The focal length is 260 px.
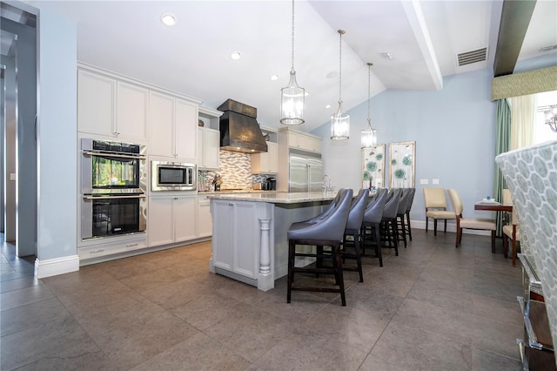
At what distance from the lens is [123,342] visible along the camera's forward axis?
5.22 ft

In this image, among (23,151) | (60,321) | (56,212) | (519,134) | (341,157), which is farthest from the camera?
(341,157)

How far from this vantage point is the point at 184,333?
5.56ft

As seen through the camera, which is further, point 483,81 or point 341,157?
point 341,157

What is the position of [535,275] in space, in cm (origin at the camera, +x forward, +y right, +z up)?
(117, 116, -41)

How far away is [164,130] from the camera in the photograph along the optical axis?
3902mm

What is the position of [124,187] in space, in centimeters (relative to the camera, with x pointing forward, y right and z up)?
(342, -205, -3)

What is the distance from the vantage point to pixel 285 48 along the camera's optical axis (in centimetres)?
414

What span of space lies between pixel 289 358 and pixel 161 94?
12.6 ft

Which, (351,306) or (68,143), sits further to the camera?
(68,143)

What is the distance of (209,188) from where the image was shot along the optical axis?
16.8ft

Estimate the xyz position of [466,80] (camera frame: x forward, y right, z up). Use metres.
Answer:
(5.23, 3.80, 2.12)

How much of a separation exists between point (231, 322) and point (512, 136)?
5.67 m

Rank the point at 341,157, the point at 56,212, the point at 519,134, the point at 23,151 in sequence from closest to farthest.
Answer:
the point at 56,212 → the point at 23,151 → the point at 519,134 → the point at 341,157

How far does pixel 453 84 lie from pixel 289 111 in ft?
14.4

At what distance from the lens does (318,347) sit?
1549mm

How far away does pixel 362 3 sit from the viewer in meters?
3.09

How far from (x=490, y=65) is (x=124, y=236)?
274 inches

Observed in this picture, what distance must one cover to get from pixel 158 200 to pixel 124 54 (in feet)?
6.53

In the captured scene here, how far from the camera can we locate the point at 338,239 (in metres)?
2.06

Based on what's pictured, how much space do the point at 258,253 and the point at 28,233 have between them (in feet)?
10.9

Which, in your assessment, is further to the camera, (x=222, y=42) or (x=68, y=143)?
(x=222, y=42)

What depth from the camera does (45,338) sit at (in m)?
1.64
